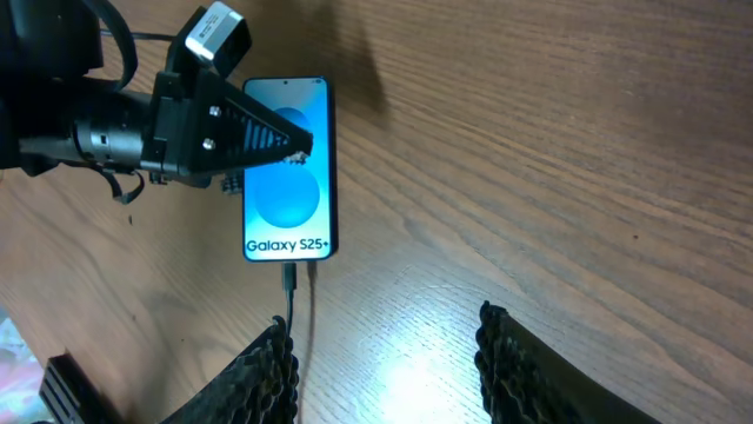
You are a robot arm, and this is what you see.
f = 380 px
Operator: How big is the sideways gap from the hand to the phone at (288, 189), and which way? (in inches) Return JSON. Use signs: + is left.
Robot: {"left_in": 2.9}
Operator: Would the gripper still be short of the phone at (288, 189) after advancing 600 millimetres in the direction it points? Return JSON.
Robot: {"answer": false}
